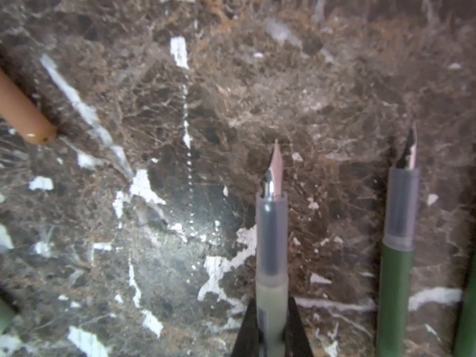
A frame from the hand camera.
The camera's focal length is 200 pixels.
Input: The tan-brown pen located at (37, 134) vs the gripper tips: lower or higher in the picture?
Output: The tan-brown pen located at (37, 134) is higher in the picture.
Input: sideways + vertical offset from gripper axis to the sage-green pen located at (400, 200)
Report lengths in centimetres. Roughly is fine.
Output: Shift 5 centimetres to the right and 5 centimetres up.
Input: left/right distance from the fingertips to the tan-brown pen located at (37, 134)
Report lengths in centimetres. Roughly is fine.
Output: 9 centimetres to the left or so.
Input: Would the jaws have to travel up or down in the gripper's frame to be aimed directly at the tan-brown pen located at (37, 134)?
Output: To aim directly at the tan-brown pen located at (37, 134), the end effector must shift, in its own frame, up.
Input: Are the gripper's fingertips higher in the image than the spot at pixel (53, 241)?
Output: No.
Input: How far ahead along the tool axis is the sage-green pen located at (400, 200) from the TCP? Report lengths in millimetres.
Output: 6 millimetres or so.
